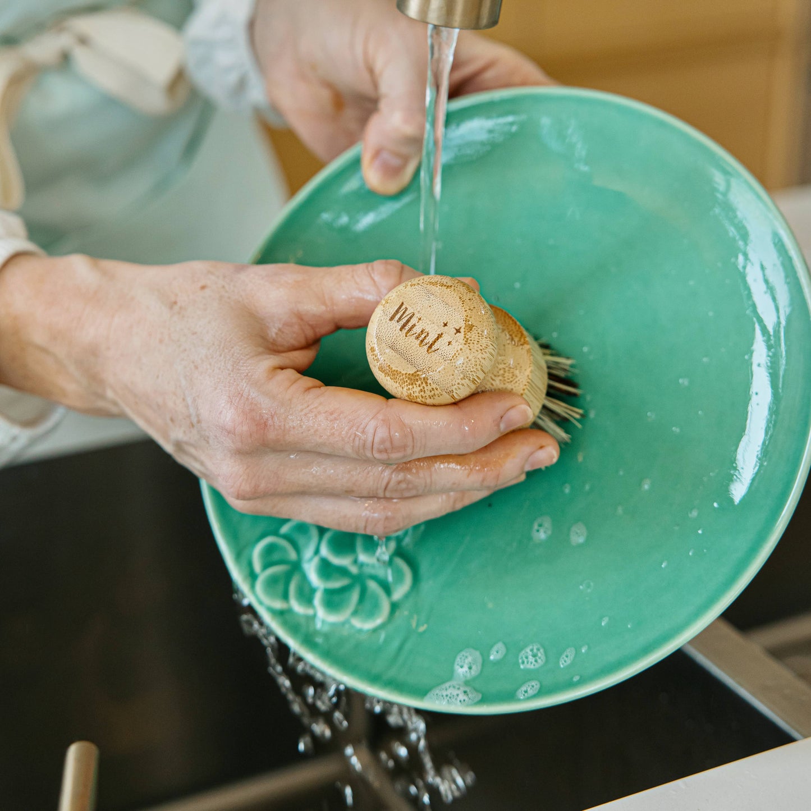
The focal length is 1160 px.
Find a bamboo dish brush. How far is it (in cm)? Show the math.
Pixel: (464, 352)
Endpoints: (372, 315), (581, 410)
Span in the image = √((581 - 372)² + (410 - 315)²) = 230 px
Physical span ≈ 5.8 cm
Depth = focal length · physical span / span in the image = 1160 · 5.8 / 230 = 29.3 cm
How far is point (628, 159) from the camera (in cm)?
32.6
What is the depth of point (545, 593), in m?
0.31
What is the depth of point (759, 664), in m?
0.34
